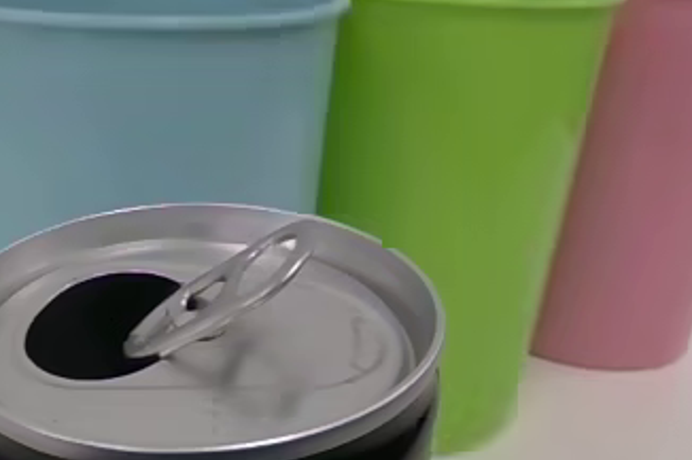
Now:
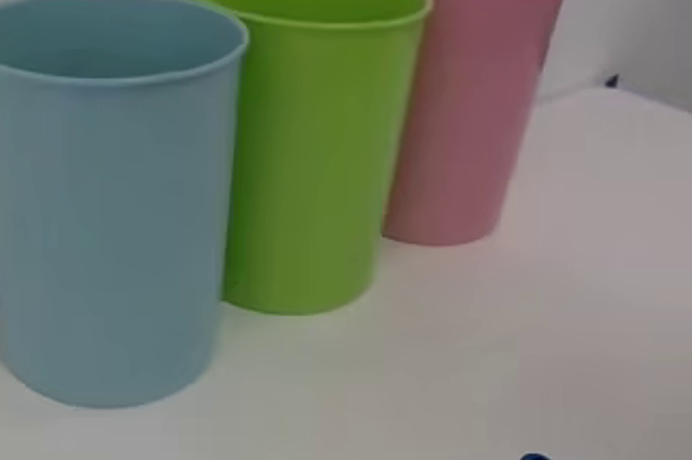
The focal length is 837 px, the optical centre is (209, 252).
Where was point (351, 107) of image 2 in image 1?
[503, 134]
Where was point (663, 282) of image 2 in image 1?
out of view
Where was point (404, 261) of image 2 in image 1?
[560, 388]
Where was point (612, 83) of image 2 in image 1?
out of view
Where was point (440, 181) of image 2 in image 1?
[615, 274]
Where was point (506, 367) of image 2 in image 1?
out of view
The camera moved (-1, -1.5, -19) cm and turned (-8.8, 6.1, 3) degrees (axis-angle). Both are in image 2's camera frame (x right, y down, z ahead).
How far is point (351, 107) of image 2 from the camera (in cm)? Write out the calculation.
Same point in image 1: (503, 134)
Lens distortion: small
With the camera's turn undone = (503, 134) rotated by (8.8, -6.1, -3) degrees = (405, -8)
Parallax in y = -8 − 107 = -115 px
Pixels from centre = -8 − 252 = -260 px
Depth = (focal length × move down − pixels from centre × move ahead) / parallax = (837 × (-1.5) − (-260) × (-19)) / (-115) = (-1255.5 − 4940) / (-115) = -6195.5 / (-115) = 53.9 cm
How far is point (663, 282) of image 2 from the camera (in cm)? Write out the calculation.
Same point in image 1: out of view, so can't triangulate
Depth by eye ≈ 68.4 cm
